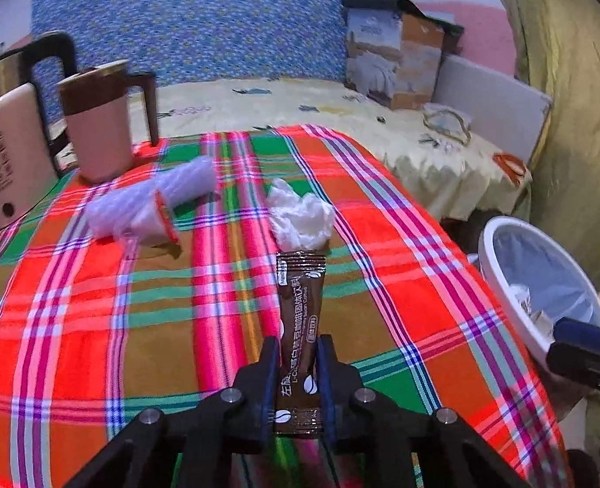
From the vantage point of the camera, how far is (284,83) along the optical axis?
1.14m

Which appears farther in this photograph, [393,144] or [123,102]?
[393,144]

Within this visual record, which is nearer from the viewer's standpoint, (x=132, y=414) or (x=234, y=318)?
(x=132, y=414)

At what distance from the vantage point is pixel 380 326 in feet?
0.47

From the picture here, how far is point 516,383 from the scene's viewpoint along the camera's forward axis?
0.12m

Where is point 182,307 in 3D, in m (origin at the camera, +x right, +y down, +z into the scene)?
(-0.066, 0.035, 0.140)

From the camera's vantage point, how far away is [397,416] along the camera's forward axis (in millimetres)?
62

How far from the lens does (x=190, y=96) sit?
0.91 m

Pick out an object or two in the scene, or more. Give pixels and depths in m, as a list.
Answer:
- crumpled white tissue (300,216): 0.163 m
- bin (501,273): 0.190 m
- plaid tablecloth (80,304): 0.128 m
- red-rimmed cup (150,224): 0.162 m
- pink mug (103,130): 0.211 m
- brown coffee stick sachet (300,304): 0.125 m

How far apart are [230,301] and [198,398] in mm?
58

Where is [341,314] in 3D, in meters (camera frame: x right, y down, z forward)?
(0.024, 0.040, 0.148)

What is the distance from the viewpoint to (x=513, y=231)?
27.7 centimetres

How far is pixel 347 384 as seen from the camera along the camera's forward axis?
0.08 m

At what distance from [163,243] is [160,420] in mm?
140

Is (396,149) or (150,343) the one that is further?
(396,149)

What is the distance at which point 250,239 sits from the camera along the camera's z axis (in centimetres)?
18.7

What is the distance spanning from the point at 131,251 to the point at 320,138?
0.933 feet

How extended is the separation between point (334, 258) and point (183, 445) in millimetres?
146
